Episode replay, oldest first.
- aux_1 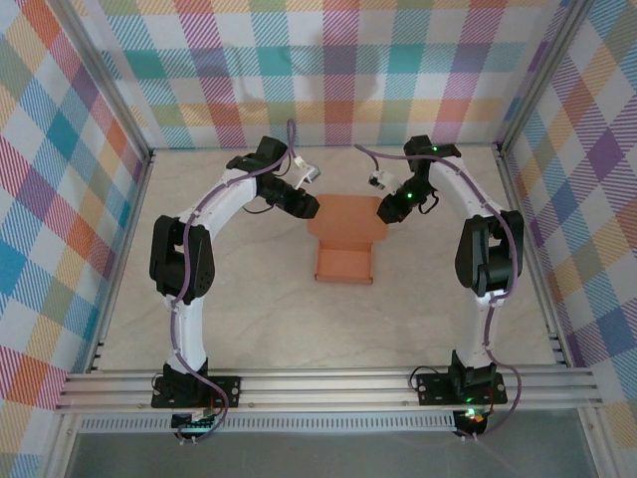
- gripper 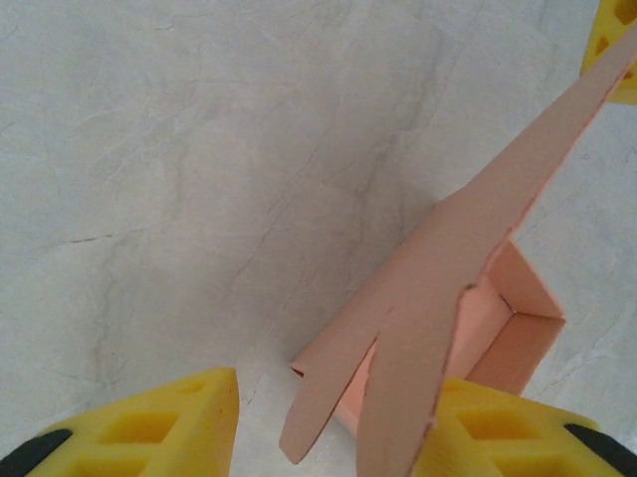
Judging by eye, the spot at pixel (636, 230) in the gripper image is 366 mm from the camera.
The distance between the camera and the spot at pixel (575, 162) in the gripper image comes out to 342 mm.
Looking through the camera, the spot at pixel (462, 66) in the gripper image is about 300 mm away.
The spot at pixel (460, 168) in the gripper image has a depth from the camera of 286 mm.
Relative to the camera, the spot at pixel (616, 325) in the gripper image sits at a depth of 337 mm.
